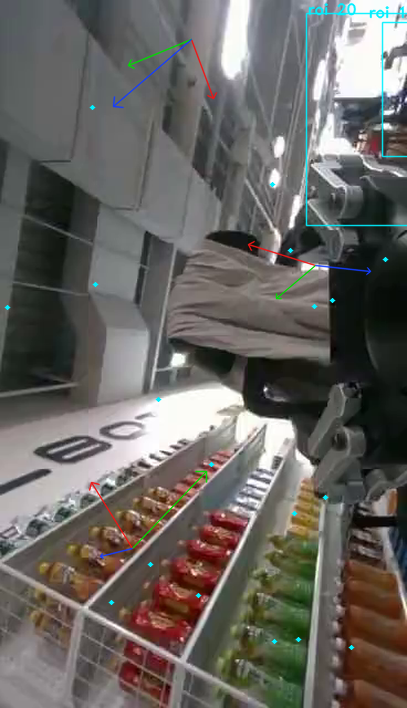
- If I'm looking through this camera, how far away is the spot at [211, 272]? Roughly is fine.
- Around 552 mm
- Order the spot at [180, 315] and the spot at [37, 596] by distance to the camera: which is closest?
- The spot at [180, 315]
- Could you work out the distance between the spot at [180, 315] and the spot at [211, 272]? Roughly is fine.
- Around 82 mm
